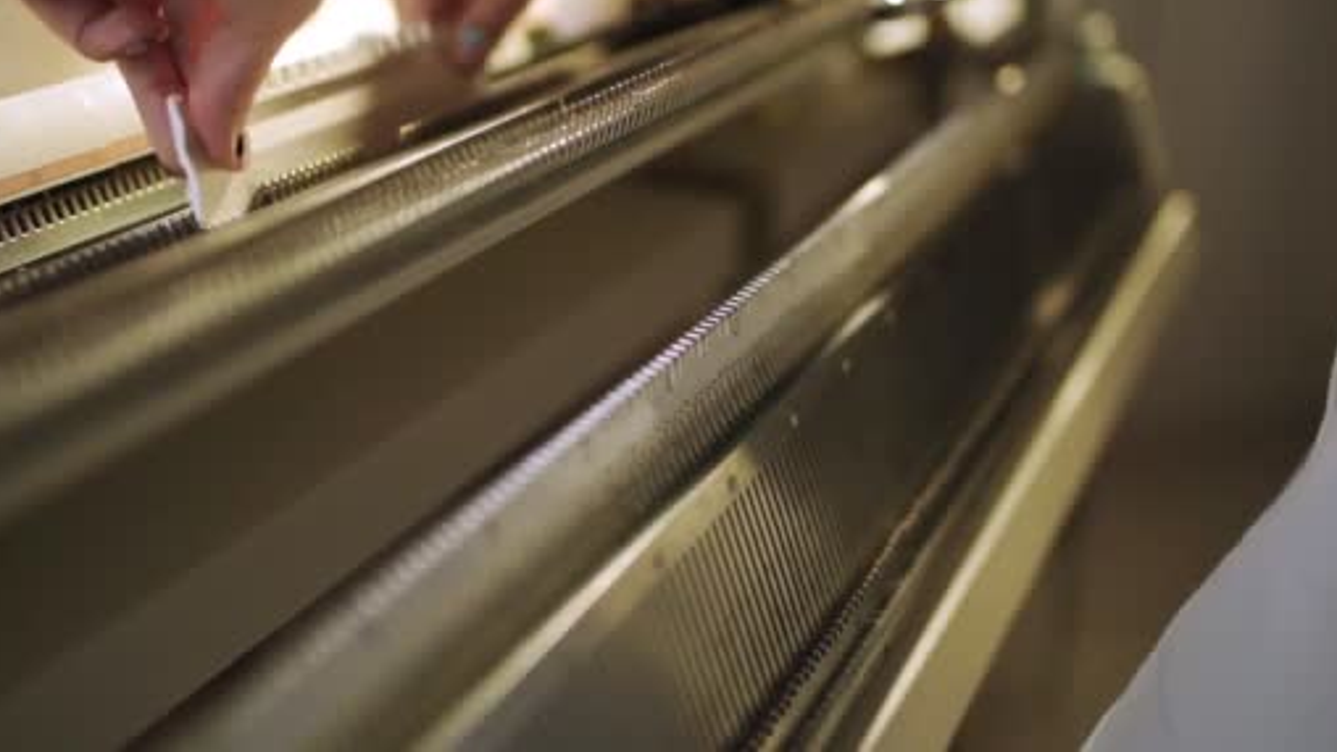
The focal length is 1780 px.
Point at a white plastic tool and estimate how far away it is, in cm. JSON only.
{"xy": [206, 177], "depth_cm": 51.0}
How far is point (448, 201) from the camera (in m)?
0.510
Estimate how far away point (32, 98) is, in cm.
52.2
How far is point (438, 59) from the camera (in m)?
0.640
